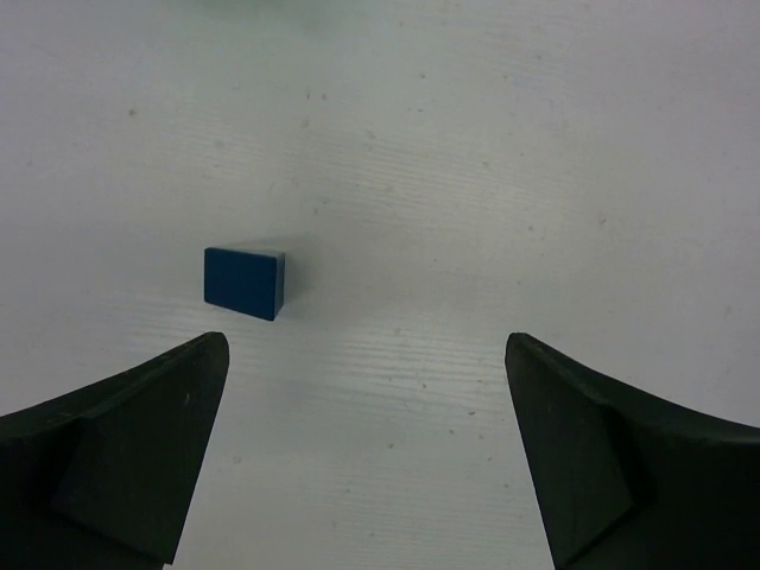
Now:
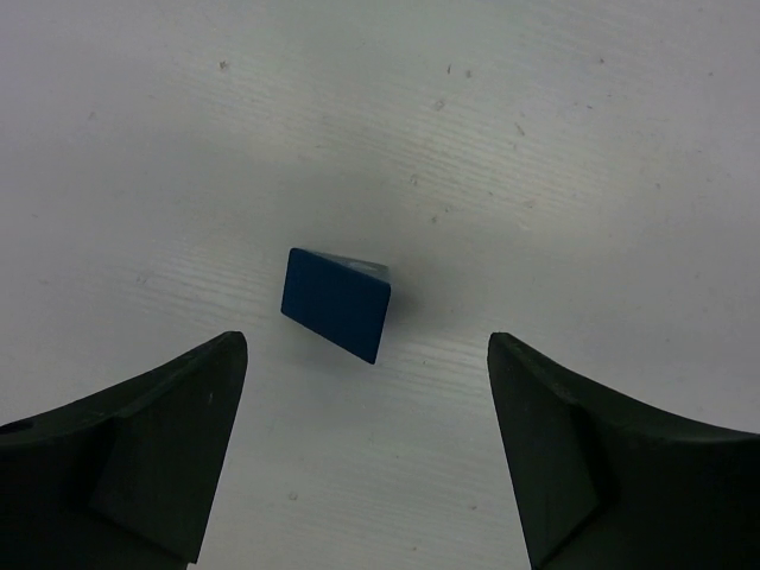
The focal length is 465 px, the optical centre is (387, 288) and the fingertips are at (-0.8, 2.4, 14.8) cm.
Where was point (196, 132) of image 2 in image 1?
[116, 168]
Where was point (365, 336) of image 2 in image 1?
[265, 300]
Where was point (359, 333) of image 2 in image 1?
[260, 299]
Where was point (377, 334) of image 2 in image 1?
[273, 295]
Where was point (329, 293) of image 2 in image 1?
[238, 276]
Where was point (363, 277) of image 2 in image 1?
[262, 257]
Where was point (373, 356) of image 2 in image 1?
[272, 315]
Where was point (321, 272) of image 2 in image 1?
[231, 262]
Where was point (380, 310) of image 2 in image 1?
[275, 279]
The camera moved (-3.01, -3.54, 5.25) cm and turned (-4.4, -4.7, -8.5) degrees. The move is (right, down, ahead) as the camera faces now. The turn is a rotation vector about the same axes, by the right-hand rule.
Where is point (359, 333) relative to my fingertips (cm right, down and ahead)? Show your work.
Same point in image 1: (260, 299)
Lens distortion: small
Without the rotation = (260, 299) rotated by (4.4, 4.7, 8.5) degrees = (302, 248)
Parallax in y = 248 - 333 = -85 px
Pixels from centre = 248 - 288 = -40 px
Depth = (focal length · move down - pixels from centre · move ahead) / parallax = (465 · (-3.54) - (-40) · 5.25) / (-85) = (-1646.1 - (-210)) / (-85) = -1436.1 / (-85) = 16.9 cm
Right of the camera = (x - centre x) · depth / focal length = (359 - 387) · 16.9 / 465 = -1.0 cm
Down from the camera = (y - centre y) · depth / focal length = (333 - 288) · 16.9 / 465 = 1.6 cm
Offset = (right, down, depth) - fingertips = (-1.0, 1.6, 16.9) - (-0.8, 2.4, 14.8) = (-0.2, -0.8, 2.1) cm
Between the fingers? no
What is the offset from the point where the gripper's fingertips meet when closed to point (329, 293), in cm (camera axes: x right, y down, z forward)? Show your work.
Same point in image 1: (238, 276)
Lens distortion: small
Without the rotation = (238, 276) rotated by (4.4, 4.7, 8.5) degrees = (284, 222)
Parallax in y = 222 - 293 = -71 px
Pixels from centre = 222 - 288 = -66 px
Depth = (focal length · move down - pixels from centre · move ahead) / parallax = (465 · (-3.54) - (-66) · 5.25) / (-71) = (-1646.1 - (-346.5)) / (-71) = -1299.6 / (-71) = 18.3 cm
Right of the camera = (x - centre x) · depth / focal length = (329 - 387) · 18.3 / 465 = -2.3 cm
Down from the camera = (y - centre y) · depth / focal length = (293 - 288) · 18.3 / 465 = 0.2 cm
Offset = (right, down, depth) - fingertips = (-2.3, 0.2, 18.3) - (-0.8, 2.4, 14.8) = (-1.5, -2.2, 3.5) cm
Between the fingers? no
